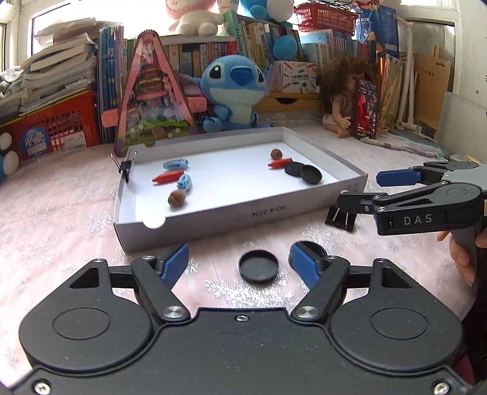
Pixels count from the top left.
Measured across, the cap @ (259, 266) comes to 3.3 cm.
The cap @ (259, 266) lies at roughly 18.0 cm from the camera.
